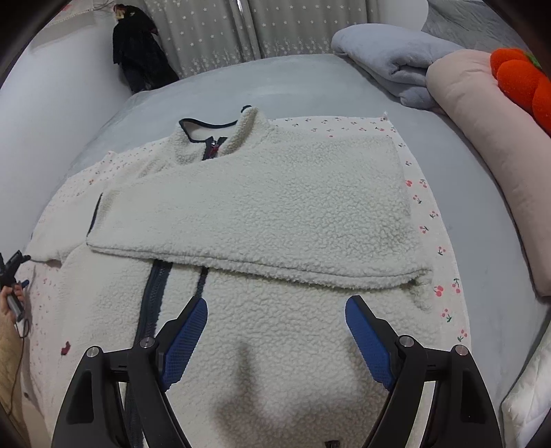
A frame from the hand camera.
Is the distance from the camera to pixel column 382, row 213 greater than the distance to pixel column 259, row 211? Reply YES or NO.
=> NO.
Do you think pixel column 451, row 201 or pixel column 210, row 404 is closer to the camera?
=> pixel column 210, row 404
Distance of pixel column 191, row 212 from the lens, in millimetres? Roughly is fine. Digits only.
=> 233
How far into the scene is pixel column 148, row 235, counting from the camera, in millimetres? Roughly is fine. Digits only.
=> 230
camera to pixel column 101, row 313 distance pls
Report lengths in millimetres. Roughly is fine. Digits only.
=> 189
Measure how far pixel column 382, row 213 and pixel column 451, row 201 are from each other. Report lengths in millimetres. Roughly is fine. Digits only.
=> 147
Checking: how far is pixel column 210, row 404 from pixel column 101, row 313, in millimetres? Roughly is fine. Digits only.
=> 177
